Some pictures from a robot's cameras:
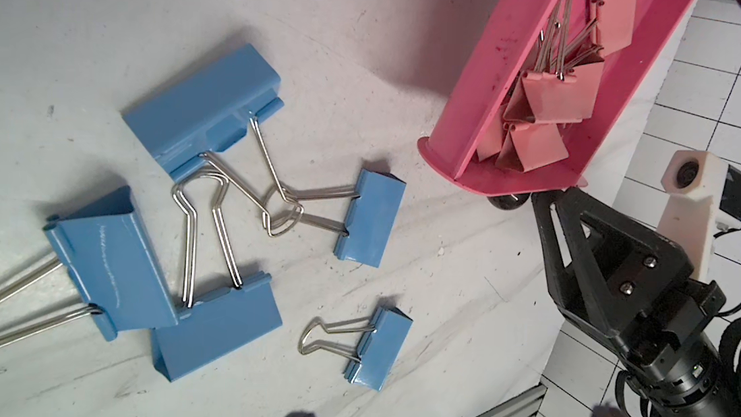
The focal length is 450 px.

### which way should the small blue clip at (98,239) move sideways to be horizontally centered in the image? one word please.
right

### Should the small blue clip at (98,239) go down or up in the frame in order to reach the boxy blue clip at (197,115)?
up

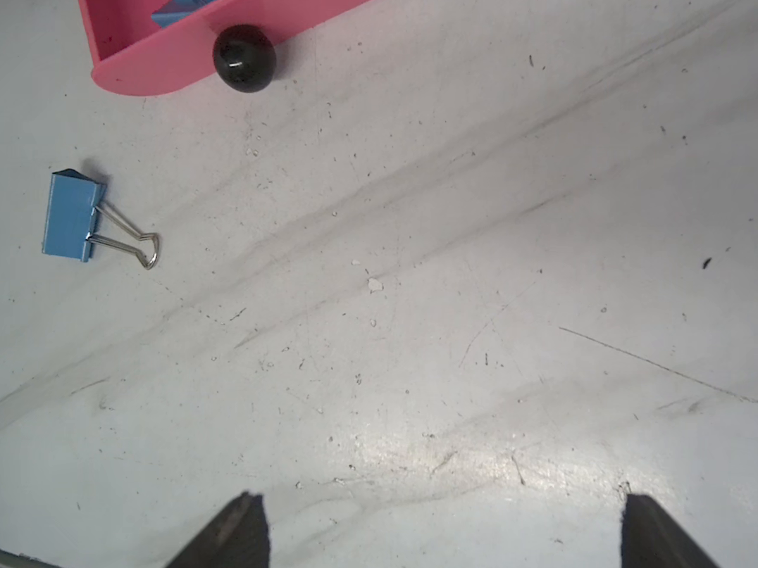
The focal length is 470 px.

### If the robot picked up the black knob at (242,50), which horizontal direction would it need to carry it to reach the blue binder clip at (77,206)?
left

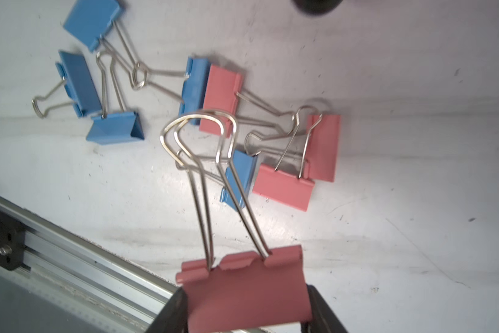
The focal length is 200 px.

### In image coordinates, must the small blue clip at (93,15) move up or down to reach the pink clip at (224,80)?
down

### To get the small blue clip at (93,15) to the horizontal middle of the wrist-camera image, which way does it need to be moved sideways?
right

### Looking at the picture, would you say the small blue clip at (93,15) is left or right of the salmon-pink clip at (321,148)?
left

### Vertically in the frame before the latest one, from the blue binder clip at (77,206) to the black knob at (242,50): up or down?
up

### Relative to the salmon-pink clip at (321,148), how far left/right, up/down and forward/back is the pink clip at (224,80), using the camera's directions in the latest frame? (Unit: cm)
7.6 left, 4.8 up, 0.2 back

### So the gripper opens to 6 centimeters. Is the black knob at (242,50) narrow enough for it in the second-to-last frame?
Yes.

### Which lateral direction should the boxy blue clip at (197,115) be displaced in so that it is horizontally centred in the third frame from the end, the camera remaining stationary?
right

